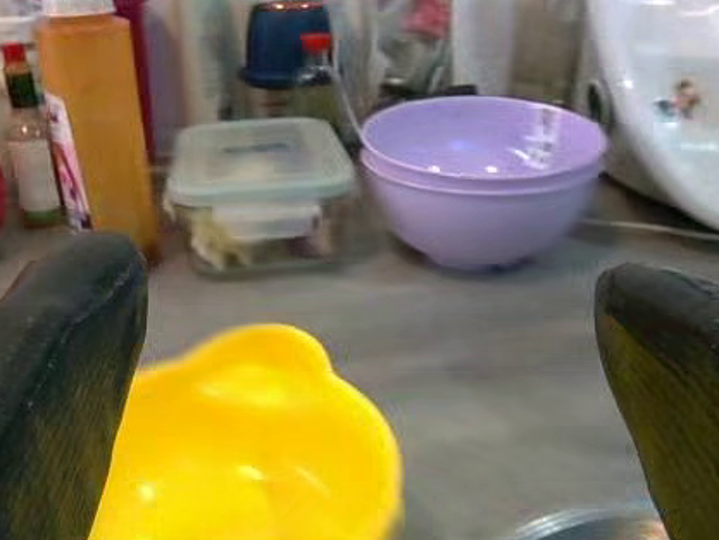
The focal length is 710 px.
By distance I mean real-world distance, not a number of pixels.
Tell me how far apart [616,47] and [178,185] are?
29.7cm

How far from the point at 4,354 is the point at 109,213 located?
1.202 ft

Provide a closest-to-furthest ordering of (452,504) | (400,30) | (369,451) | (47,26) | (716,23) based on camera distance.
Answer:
(369,451)
(452,504)
(47,26)
(716,23)
(400,30)

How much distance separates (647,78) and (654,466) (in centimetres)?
41.5

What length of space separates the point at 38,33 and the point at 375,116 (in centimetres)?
20.7

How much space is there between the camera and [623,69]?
0.451 m

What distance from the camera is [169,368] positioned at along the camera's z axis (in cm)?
24.3

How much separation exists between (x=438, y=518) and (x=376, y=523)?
0.083 meters

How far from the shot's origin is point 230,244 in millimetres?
407

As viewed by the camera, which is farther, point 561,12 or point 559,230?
point 561,12

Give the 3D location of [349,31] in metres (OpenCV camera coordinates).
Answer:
(-0.010, -0.216, 0.618)

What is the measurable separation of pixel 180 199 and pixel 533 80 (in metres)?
0.392

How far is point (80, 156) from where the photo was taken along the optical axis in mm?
392

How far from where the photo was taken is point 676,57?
45.2 cm

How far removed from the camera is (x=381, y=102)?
0.621m

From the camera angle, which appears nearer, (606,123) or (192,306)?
(192,306)

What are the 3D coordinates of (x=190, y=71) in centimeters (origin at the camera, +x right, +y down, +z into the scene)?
(-15.3, -18.0, 61.2)

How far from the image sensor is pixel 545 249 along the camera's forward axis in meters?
0.455

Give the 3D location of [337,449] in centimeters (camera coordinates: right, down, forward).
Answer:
(-0.8, 5.8, 23.2)

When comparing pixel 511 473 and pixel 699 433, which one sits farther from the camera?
pixel 511 473

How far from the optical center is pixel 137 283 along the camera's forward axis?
9.2 cm

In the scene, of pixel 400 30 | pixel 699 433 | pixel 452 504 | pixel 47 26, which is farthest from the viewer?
pixel 400 30

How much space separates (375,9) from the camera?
0.608m
